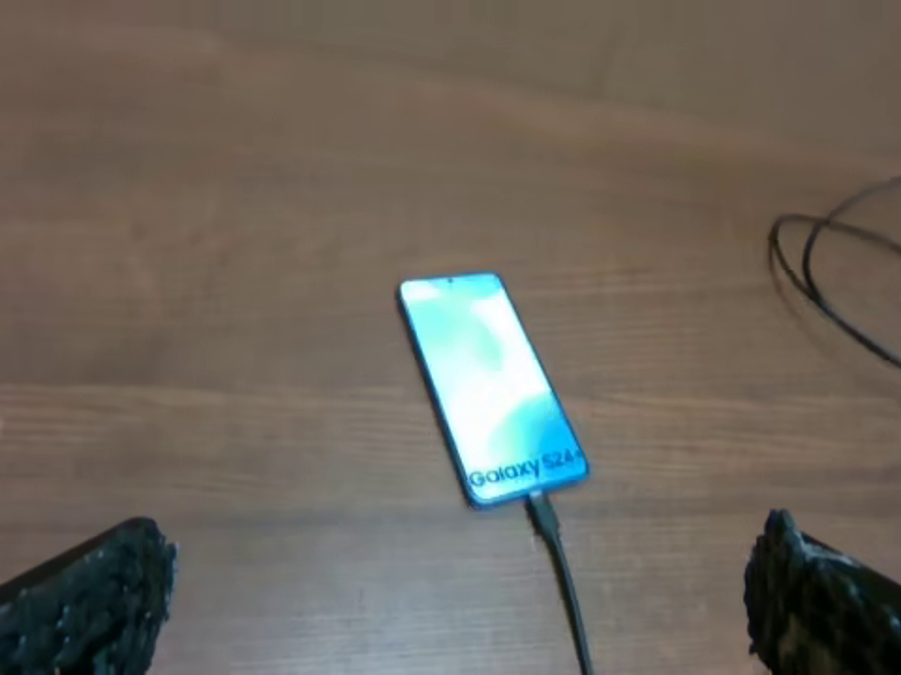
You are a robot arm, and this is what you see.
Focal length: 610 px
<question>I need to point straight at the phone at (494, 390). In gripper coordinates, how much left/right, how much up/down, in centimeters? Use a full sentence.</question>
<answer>The in-plane displacement from the gripper axis to the phone at (494, 390) amounts to 1.4 cm to the right and 11.7 cm down.</answer>
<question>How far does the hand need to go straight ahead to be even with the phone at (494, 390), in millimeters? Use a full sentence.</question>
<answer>The remaining forward travel before the fingers are even with the phone at (494, 390) is 245 mm.</answer>
